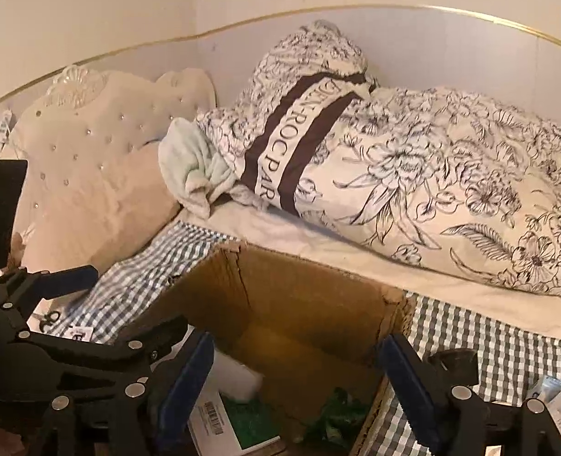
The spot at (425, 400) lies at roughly 66 mm from the camera.
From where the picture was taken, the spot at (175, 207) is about 697 mm away.
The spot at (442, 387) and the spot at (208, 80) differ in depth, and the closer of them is the spot at (442, 387).
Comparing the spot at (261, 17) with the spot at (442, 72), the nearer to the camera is the spot at (442, 72).
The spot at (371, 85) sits 822 mm from the camera.
